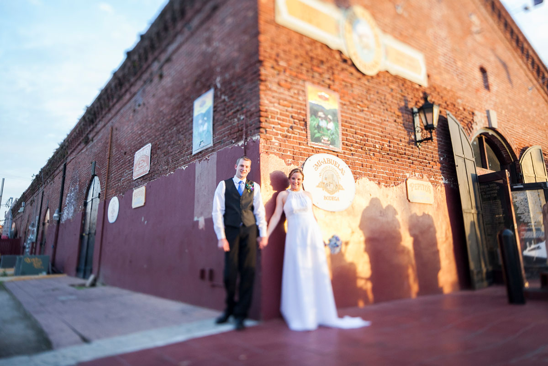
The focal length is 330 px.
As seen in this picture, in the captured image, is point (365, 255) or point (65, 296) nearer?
point (365, 255)

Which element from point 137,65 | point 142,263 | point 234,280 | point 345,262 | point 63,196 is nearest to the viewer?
point 234,280

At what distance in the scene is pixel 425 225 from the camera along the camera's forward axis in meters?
5.79

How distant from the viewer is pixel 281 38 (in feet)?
15.4

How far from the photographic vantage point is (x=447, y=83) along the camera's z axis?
7.36 m

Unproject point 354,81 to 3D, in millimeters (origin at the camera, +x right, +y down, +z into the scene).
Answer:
(1351, -1696, 5543)

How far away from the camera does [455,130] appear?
6.83 meters

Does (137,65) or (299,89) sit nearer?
(299,89)

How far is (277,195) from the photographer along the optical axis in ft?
13.4

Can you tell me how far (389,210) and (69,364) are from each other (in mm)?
4518

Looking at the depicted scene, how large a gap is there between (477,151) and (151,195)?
296 inches

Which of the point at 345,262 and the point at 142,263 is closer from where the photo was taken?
the point at 345,262

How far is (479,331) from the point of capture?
311 centimetres

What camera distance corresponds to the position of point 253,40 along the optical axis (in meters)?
4.49

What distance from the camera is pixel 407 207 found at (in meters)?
5.60

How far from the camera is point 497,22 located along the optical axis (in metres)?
9.47

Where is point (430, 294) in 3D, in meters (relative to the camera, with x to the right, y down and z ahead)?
(2.63, 1.86, 5.54)

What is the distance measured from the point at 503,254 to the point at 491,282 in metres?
2.43

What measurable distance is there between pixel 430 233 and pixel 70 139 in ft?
41.8

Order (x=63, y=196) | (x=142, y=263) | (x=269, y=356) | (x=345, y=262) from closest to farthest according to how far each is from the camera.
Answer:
(x=269, y=356), (x=345, y=262), (x=142, y=263), (x=63, y=196)

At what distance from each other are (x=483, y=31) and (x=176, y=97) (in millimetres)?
8366

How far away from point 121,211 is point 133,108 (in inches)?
99.2

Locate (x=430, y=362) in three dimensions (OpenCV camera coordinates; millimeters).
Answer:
(1101, 1262, 2328)
